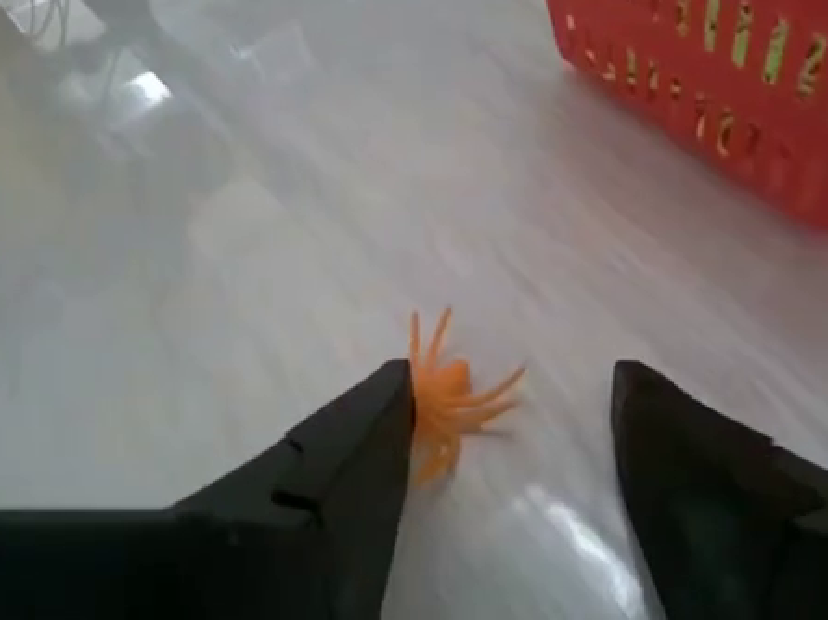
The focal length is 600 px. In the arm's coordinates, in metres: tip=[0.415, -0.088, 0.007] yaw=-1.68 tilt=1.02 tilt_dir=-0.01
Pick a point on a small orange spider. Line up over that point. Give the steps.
Small orange spider: pixel (452, 396)
Spot straight below the gripper: (522, 402)
Error right in the picture: about -0.013 m
Error up in the picture: about 0.002 m
Picture right, in the arm's axes = (cos(yaw), sin(yaw)) = (cos(-1.68), sin(-1.68)) = (-0.109, -0.994)
Picture up, in the arm's axes = (-sin(yaw), cos(yaw)) = (0.994, -0.109)
Move = error right * picture right + error up * picture up = -0.013 * (-0.109, -0.994) + 0.002 * (0.994, -0.109) = (0.003, 0.013) m
Target = tip + move = (0.415, -0.088) + (0.003, 0.013) = (0.418, -0.075) m
Length of the move = sqrt(0.003^2 + 0.013^2) = 0.013 m
Lined up to begin with (within 0.02 m)? 0.013 < 0.02, so yes
